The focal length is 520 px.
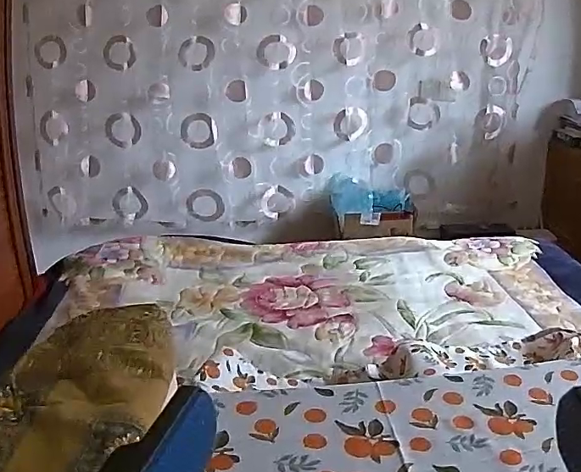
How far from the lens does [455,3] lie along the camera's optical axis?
1954 millimetres

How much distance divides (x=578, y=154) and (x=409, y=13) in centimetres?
92.7

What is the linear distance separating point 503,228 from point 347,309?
1.277m

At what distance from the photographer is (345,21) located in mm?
1965

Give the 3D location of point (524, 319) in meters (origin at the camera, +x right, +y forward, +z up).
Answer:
(0.539, 1.128, -0.194)

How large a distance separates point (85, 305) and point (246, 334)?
394mm

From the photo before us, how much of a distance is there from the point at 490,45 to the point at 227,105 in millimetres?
1118

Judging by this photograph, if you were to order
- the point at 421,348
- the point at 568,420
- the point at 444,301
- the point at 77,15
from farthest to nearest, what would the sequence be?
the point at 77,15, the point at 444,301, the point at 421,348, the point at 568,420

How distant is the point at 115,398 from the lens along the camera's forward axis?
40.2 centimetres

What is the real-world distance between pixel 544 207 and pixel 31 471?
7.768ft

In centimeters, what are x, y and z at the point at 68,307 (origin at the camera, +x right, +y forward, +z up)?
(-52.6, 115.3, -15.7)

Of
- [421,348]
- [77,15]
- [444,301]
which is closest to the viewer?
[421,348]

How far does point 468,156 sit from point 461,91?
28.8 cm

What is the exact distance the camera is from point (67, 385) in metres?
0.420

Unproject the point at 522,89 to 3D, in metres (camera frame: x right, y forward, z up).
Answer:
(0.987, 2.085, 0.659)

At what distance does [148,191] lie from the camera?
6.994 feet

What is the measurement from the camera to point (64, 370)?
440mm

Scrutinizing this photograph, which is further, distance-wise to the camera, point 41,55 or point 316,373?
point 41,55

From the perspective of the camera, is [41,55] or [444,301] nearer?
[444,301]

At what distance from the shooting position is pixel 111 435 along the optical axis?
355 mm

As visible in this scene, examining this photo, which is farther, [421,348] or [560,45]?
[560,45]

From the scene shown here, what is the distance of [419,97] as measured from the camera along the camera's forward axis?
2.084 meters

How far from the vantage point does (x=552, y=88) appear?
2.091 m
